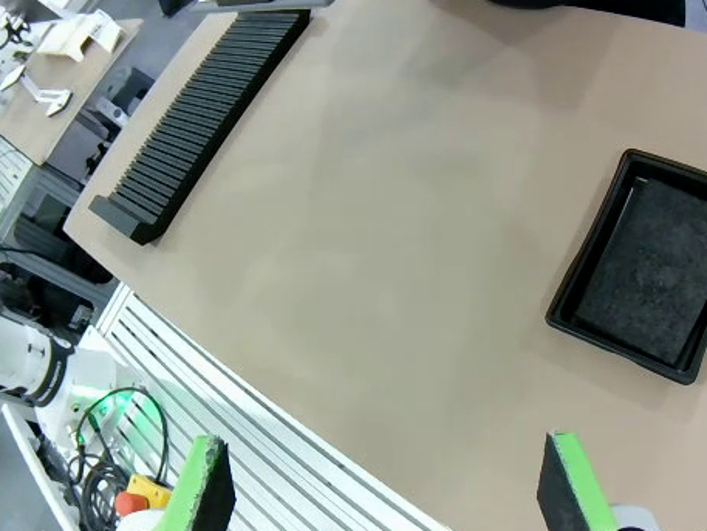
Query: Camera-to-surface at x=455, y=276 range?
[1] 0.78 m
[2] 0.55 m
Result: 2
Query: Camera-to-surface at x=113, y=284 range?
[1] 22.75 m
[2] 2.25 m
[3] 4.87 m
[4] 10.52 m
Result: 2
Query: Camera-to-surface at x=404, y=466 range?
[1] 0.15 m
[2] 0.49 m
[3] 0.27 m
Result: 2
Query: Camera-to-surface at x=307, y=346 range?
[1] 0.60 m
[2] 1.16 m
Result: 1
Query: Camera-to-surface at x=396, y=217 range?
[1] 0.61 m
[2] 0.97 m
Result: 1
Query: Camera-to-surface at x=291, y=95 range?
[1] 0.43 m
[2] 0.80 m
[3] 1.49 m
Result: 2
Query: Can you measure the surface at x=455, y=276 to the surface at x=113, y=284?
[1] 4.40 m
[2] 9.47 m
[3] 2.05 m
[4] 0.95 m
Result: 3
